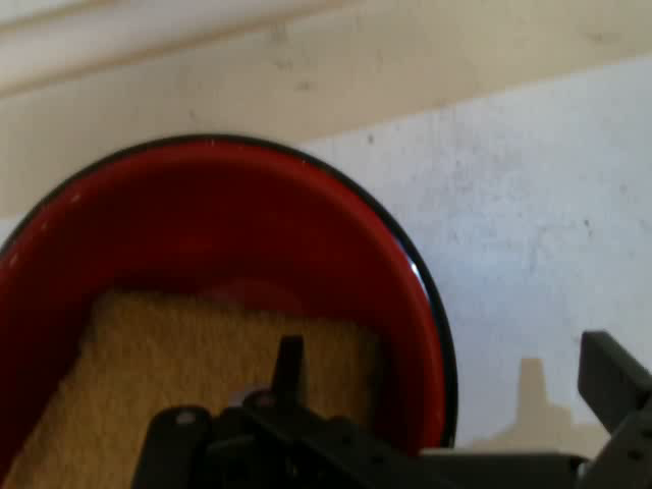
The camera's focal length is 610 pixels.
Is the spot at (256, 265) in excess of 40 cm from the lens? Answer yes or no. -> no
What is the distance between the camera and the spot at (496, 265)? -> roughly 23.7 cm
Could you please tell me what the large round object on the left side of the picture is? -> It is a bowl with a red inside and a black rim.
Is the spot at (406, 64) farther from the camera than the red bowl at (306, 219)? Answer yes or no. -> yes
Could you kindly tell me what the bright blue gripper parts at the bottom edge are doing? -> The gripper parts at the bottom edge are actually black, not bright blue, and one of them is over the bowl.
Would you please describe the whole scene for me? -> A red bowl with a dark rim sits on a pale, slightly marked surface, and a tan, rough-textured piece that looks like a sponge lies inside it. The black fingers of a gripper reach in from the bottom of the picture. Sunlight and shadow fall across the surface around the bowl.
